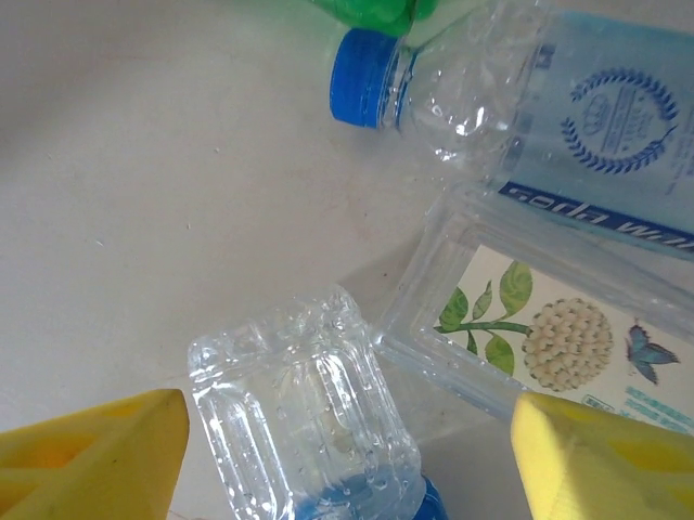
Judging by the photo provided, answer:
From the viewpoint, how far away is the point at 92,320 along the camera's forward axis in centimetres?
19.3

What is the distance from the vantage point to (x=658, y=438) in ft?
0.231

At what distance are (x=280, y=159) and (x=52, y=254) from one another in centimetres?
11.7

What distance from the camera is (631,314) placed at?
107 millimetres

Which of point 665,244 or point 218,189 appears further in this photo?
point 218,189

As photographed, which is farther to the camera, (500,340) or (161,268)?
(161,268)

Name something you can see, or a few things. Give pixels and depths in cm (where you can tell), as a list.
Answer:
- flower card [552,325]: 10.9 cm
- blue-capped clear bottle [489,98]
- crushed clear bottle [304,412]

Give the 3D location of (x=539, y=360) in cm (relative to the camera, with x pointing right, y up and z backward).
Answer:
(5.0, -2.6, -11.0)

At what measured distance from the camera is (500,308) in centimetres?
11.0

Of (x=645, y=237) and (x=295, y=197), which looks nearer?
(x=645, y=237)

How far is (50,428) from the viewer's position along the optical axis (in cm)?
7.3

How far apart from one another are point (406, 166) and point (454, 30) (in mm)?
56

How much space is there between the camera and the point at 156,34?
0.650 ft

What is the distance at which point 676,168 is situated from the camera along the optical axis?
0.112 m

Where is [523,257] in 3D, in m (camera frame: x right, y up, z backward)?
(0.046, 0.001, -0.110)

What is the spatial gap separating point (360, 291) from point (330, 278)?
0.014 metres

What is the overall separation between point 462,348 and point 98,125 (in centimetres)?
19.2

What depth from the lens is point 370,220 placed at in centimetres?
17.8
